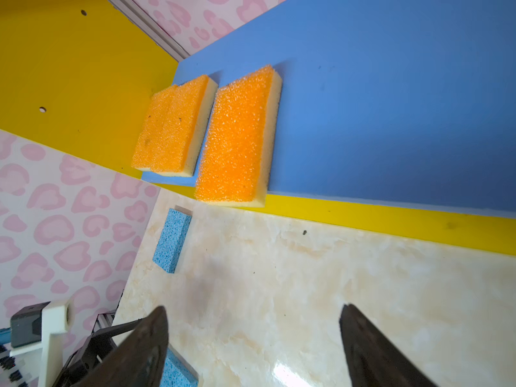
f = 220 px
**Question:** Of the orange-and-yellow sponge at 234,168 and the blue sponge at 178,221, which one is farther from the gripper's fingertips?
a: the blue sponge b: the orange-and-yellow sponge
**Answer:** a

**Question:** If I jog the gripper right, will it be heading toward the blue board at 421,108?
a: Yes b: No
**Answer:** a

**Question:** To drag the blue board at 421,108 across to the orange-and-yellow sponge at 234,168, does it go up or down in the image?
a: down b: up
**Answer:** a

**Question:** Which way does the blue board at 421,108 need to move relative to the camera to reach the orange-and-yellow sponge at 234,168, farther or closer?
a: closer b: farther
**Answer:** b

